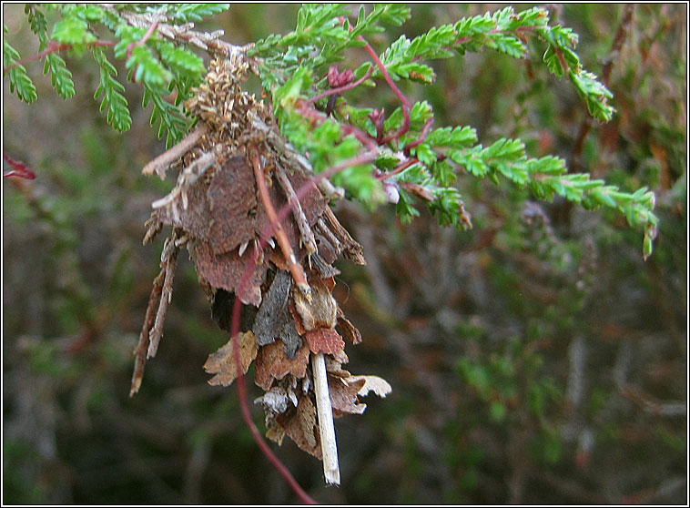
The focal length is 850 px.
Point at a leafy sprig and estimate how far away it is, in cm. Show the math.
Pixel: (112, 94)
Edge pixels: (97, 48), (123, 131)
Apparent size = sqrt((123 - 97)^2 + (131 - 48)^2) = 87 px
Physical size: about 1.0 cm
Distance from the camera = focal length * physical size / apparent size = 850 * 1.0 / 87 = 9.8 cm
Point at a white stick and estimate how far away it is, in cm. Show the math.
Pixel: (325, 421)
Edge pixels: (317, 353), (333, 483)
Apparent size = sqrt((333 - 317)^2 + (483 - 353)^2) = 131 px
Physical size: about 1.4 cm
Distance from the camera = focal length * physical size / apparent size = 850 * 1.4 / 131 = 9.1 cm
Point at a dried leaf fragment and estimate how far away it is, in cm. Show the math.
Pixel: (231, 205)
Edge pixels: (226, 251), (238, 155)
Apparent size = sqrt((238 - 226)^2 + (251 - 155)^2) = 97 px
Physical size: about 1.1 cm
Distance from the camera = focal length * physical size / apparent size = 850 * 1.1 / 97 = 9.6 cm
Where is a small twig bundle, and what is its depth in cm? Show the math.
Pixel: (277, 259)
Edge pixels: (211, 66), (328, 482)
Apparent size = sqrt((328 - 211)^2 + (482 - 66)^2) = 432 px
Physical size: about 4.8 cm
Distance from the camera = focal length * physical size / apparent size = 850 * 4.8 / 432 = 9.4 cm
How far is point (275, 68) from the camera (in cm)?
9.9
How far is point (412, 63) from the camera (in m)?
0.099
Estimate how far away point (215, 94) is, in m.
0.094
